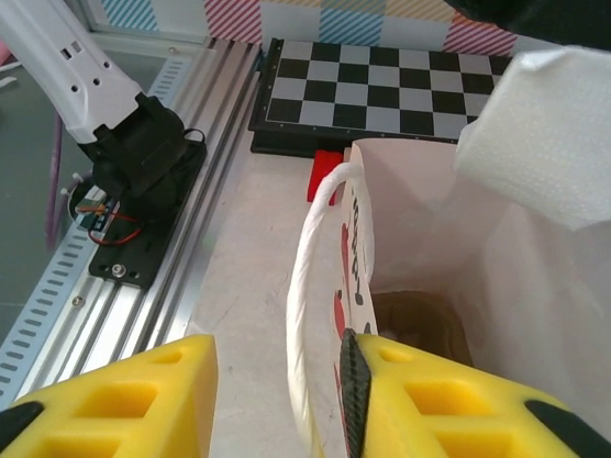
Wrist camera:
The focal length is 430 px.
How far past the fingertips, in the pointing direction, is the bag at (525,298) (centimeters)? 15.7 cm.
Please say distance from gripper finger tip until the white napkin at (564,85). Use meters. 0.092 m.
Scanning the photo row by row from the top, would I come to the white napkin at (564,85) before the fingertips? Yes.
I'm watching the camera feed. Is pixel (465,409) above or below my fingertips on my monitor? Below.
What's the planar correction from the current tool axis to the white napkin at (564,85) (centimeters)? Right 6.7 cm, then up 5.1 cm.
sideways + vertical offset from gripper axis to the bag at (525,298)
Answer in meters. Right 0.163 m, then down 0.113 m.
